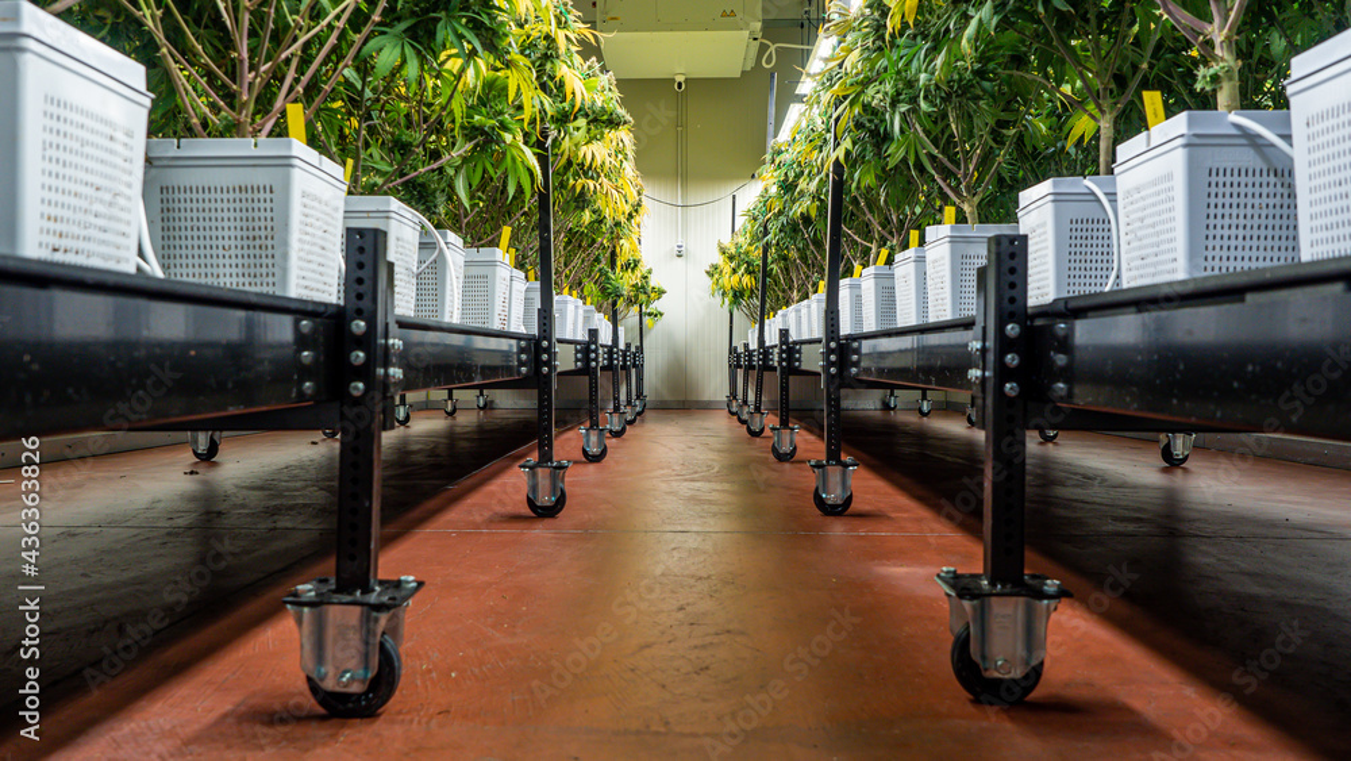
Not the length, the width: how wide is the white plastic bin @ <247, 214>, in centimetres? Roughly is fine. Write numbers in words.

twenty-five centimetres

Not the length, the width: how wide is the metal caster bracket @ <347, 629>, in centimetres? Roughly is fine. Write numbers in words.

twelve centimetres

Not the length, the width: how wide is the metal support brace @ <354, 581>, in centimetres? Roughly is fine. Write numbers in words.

five centimetres

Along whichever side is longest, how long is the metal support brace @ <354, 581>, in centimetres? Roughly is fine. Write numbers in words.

fifty-six centimetres

